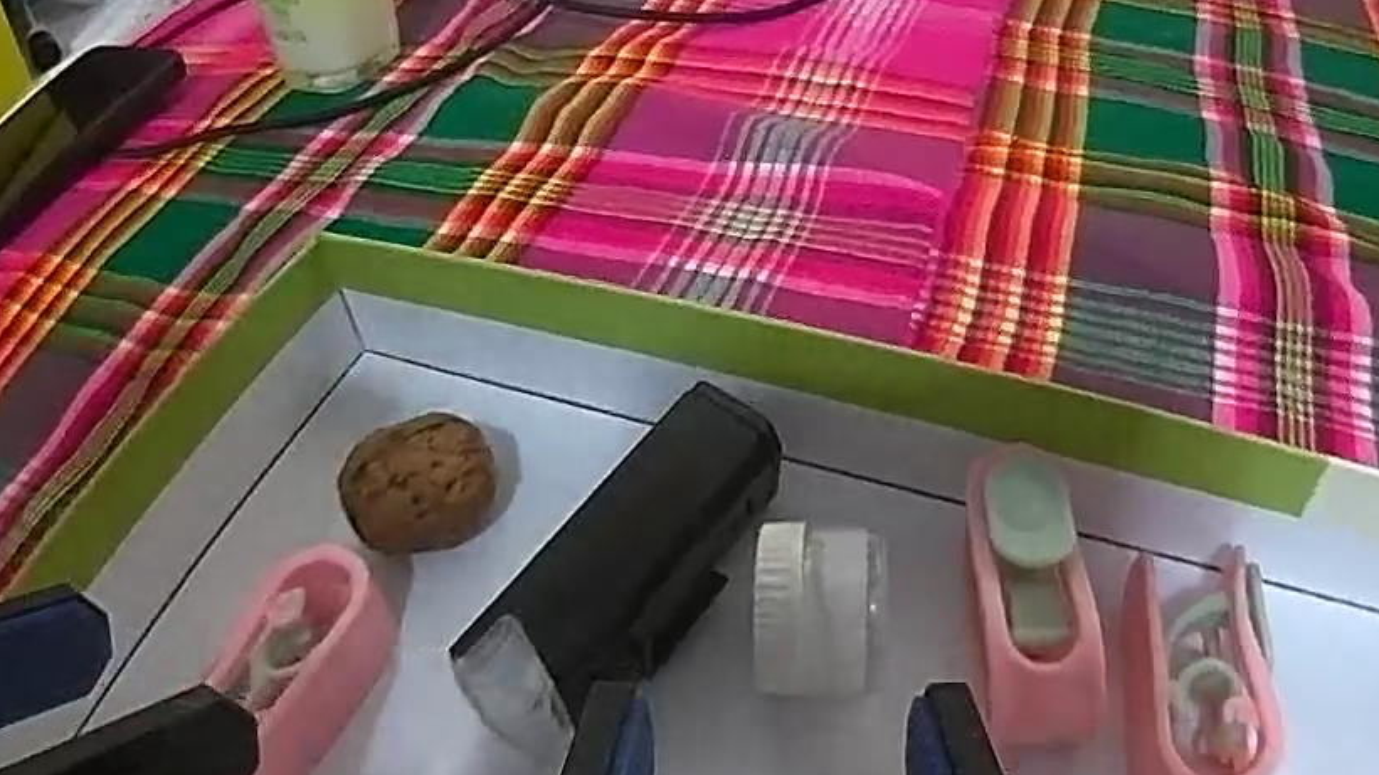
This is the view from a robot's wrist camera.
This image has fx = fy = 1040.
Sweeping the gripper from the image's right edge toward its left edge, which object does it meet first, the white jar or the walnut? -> The white jar.
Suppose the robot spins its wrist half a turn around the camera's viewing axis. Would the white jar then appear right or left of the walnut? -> Left.
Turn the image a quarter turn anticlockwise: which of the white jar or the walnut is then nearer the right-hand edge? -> The white jar.
